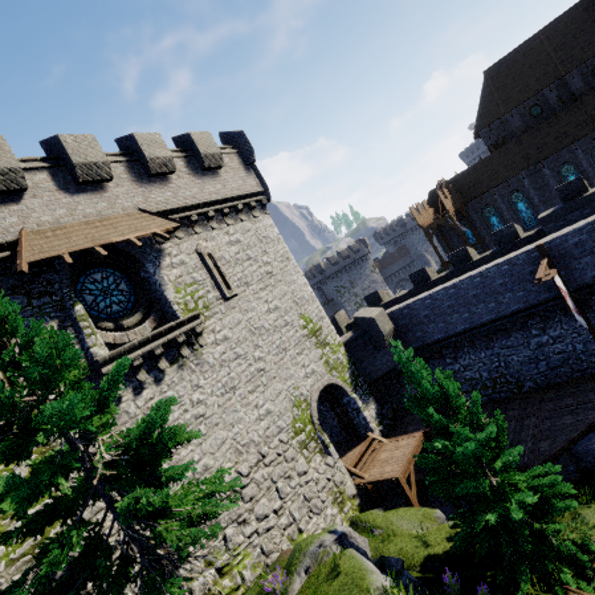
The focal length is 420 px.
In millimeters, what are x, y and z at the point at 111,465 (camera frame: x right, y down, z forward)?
(-3951, 3596, 9785)

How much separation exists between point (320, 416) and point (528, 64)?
40763 mm

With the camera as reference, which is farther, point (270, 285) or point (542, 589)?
point (270, 285)

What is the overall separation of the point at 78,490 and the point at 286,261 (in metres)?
14.5

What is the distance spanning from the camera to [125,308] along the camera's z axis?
16446mm

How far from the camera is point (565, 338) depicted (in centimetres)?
2008

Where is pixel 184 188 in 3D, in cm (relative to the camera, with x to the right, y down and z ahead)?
(-491, -486, 1897)

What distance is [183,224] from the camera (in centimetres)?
1702

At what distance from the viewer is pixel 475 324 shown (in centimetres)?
2191

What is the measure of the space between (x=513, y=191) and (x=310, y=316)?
30.5 meters

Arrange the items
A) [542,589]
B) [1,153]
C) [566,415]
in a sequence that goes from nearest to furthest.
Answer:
1. [542,589]
2. [1,153]
3. [566,415]

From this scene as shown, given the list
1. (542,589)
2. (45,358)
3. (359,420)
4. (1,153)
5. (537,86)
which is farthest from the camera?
(537,86)

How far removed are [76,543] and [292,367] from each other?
11.7m

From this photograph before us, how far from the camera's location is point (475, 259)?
24970 mm

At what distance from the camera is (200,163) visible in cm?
1999

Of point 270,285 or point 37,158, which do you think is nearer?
point 37,158

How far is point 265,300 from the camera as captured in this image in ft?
66.7

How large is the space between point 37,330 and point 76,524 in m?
4.08

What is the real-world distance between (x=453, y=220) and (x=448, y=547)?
29927 mm

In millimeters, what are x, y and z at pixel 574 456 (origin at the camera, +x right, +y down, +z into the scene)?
(11341, 6462, 16878)

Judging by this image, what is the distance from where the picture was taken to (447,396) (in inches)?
518

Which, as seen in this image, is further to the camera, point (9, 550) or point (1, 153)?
point (1, 153)

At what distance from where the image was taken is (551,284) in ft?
62.8
